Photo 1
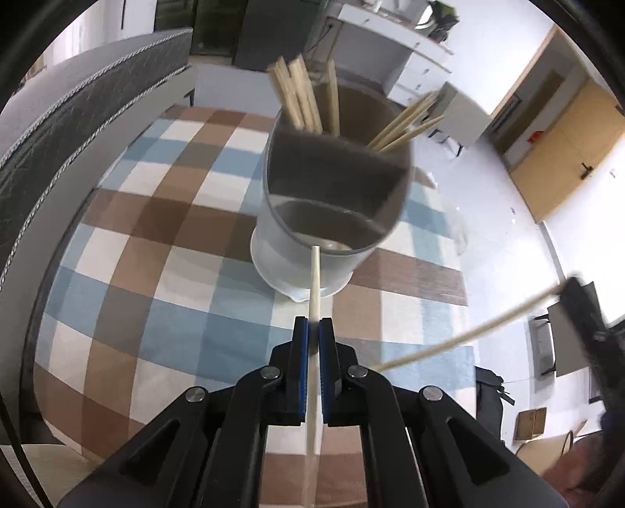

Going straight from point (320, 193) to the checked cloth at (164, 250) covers 7.1 inches.
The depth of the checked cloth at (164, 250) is 9.1 inches.
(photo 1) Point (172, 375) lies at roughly 7.1 inches from the camera.
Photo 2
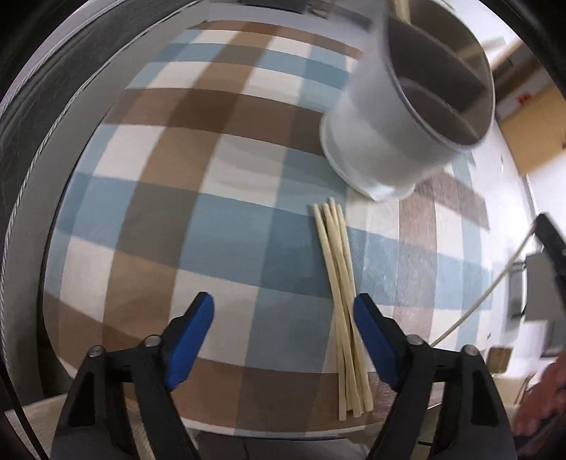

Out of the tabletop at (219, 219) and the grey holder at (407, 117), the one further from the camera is the tabletop.
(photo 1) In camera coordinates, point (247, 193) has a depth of 11.8 inches.
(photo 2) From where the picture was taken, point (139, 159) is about 6.4 inches away.
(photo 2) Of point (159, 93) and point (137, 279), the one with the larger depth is point (159, 93).
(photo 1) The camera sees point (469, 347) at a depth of 11.4 inches.
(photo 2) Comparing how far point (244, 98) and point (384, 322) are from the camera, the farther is point (244, 98).
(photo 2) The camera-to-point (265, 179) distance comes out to 7.1 inches.
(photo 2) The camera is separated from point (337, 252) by 6.9 inches.
